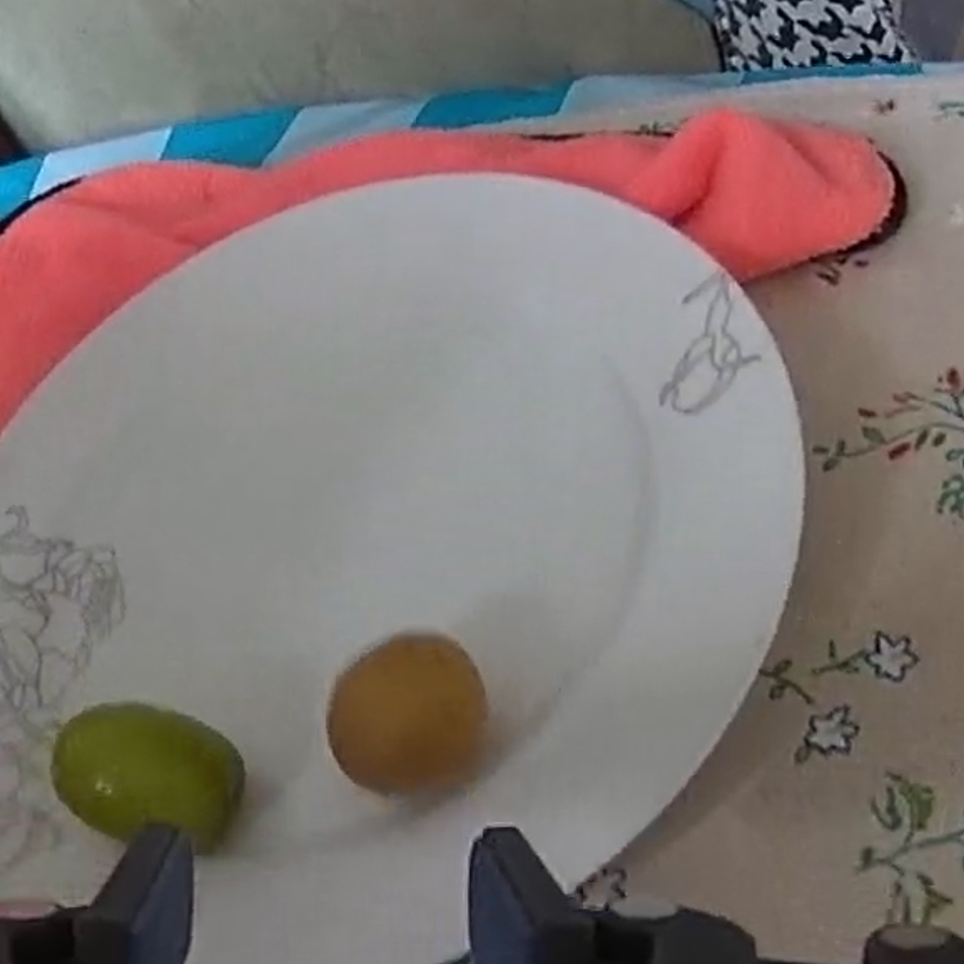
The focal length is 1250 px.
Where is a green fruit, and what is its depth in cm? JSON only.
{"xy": [127, 769], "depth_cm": 22.5}
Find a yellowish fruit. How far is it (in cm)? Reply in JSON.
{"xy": [405, 717], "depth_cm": 20.7}
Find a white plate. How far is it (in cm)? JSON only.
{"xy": [498, 415], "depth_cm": 26.6}
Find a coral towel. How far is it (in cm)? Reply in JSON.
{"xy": [767, 196], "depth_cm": 26.3}
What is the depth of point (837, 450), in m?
0.235
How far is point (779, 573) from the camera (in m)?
0.202
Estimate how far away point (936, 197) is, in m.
0.266
